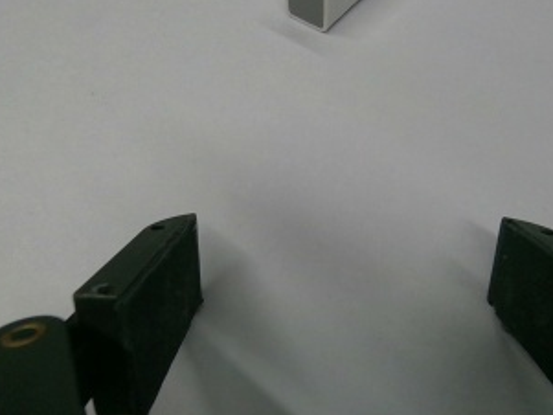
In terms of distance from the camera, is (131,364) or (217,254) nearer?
(131,364)

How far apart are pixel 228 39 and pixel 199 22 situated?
16 millimetres

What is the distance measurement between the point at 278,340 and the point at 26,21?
0.160 m

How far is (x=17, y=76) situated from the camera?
0.149 metres

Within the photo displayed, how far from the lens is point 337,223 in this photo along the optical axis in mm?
112

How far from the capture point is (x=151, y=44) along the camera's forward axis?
15.4 cm

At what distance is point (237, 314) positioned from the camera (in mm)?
101

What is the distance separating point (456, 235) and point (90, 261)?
9.9cm

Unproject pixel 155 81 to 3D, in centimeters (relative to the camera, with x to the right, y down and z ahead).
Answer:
(-4.2, -4.4, 14.4)

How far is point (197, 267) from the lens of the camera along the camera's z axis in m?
0.088

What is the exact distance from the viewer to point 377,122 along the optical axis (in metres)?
0.129

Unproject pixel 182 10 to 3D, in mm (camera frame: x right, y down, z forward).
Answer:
(-37, -80, 164)

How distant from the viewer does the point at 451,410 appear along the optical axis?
87mm

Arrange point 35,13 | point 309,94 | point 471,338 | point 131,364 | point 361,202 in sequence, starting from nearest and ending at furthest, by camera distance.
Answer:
1. point 131,364
2. point 471,338
3. point 361,202
4. point 309,94
5. point 35,13

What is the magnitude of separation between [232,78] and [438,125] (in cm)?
7.3

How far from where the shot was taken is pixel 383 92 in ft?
0.445

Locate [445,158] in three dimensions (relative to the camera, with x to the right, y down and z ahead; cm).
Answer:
(5.3, -1.5, 12.0)

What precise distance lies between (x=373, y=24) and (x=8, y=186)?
13.8cm

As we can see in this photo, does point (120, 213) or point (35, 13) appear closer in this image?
point (120, 213)

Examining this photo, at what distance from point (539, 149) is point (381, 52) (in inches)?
2.54

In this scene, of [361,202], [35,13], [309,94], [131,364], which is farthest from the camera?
[35,13]

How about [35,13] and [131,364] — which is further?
[35,13]

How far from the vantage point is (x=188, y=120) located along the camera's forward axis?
13.4 centimetres
